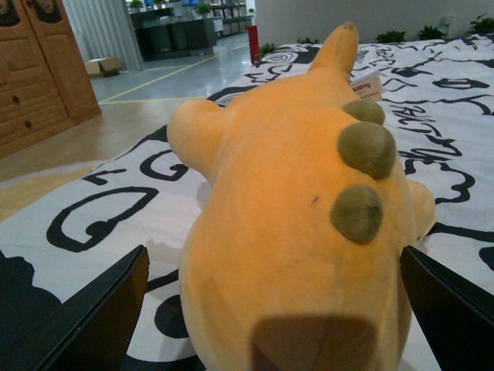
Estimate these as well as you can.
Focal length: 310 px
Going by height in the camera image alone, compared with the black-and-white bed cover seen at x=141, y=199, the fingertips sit lower.
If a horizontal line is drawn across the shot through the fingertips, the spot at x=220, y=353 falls below it.
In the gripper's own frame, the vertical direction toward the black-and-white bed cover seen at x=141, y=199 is down.
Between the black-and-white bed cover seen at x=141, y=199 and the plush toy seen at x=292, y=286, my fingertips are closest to the plush toy.
